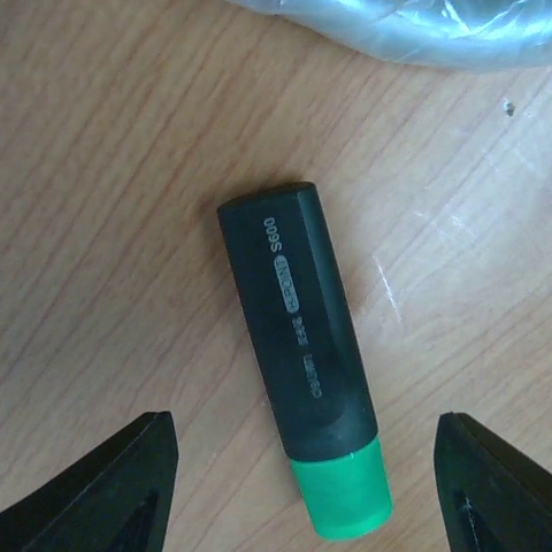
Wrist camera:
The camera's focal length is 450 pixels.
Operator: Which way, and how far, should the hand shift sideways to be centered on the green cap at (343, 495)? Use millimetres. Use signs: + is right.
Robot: +10
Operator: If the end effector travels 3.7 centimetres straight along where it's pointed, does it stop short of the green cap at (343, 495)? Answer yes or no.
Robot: no
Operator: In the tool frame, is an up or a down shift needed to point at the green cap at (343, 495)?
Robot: down
